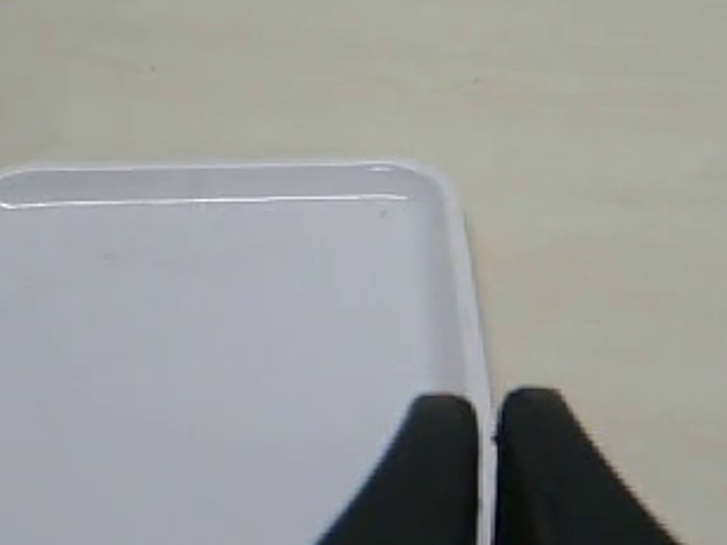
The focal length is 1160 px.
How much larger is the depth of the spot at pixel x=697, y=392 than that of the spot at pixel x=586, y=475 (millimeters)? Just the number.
286

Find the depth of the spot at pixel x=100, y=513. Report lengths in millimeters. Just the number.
350

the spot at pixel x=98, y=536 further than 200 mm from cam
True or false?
true

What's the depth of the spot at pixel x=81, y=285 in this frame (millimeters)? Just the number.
430

